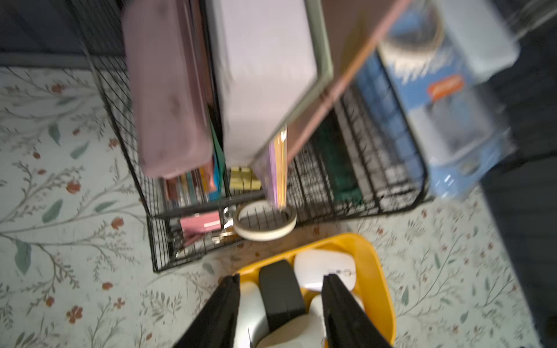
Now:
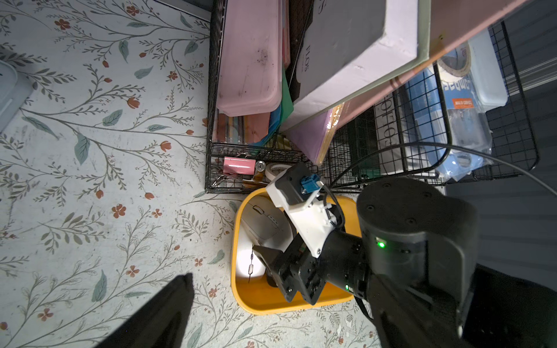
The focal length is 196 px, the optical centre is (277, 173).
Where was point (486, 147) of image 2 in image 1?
[500, 133]
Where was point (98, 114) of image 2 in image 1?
[36, 213]
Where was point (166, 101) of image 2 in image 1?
[110, 173]
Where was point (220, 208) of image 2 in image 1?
[193, 275]
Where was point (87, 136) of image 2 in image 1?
[27, 240]
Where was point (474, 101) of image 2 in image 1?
[464, 75]
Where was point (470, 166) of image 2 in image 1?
[480, 170]
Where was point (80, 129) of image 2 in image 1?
[19, 235]
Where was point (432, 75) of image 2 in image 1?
[379, 73]
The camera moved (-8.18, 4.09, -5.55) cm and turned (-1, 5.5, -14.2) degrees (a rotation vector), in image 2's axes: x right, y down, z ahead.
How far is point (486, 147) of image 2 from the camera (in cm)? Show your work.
Match in image 1: (500, 133)
Lens distortion: small
With the camera's turn undone = (500, 133) rotated by (1, -5.5, 14.2) degrees = (464, 182)
Shift in y = 182 − 147 = 35 px
Pixels from centre = 182 − 173 = 9 px
Depth = (focal length × move down − pixels from centre × move ahead) / shift = (196 × 4.09 − 9 × (-5.55)) / 35 = (801.64 − (-49.95)) / 35 = 851.59 / 35 = 24.3 cm
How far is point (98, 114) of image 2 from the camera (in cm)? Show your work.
Match in image 1: (36, 213)
Lens distortion: small
With the camera's turn undone = (36, 213) rotated by (1, -5.5, 14.2) degrees = (-20, 144)
Shift in x = -20 − 98 = -118 px
Pixels from centre = -20 − 277 = -297 px
Depth = (focal length × move right − pixels from centre × move ahead) / shift = (196 × (-8.18) − (-297) × (-5.55)) / (-118) = (-1603.28 − 1648.35) / (-118) = -3251.63 / (-118) = 27.6 cm
